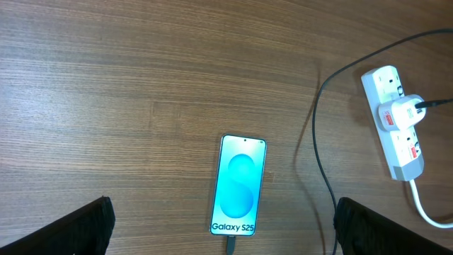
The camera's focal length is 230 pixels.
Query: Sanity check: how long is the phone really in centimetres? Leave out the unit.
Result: 14
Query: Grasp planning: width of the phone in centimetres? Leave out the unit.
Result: 7
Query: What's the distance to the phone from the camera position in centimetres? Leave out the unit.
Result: 34
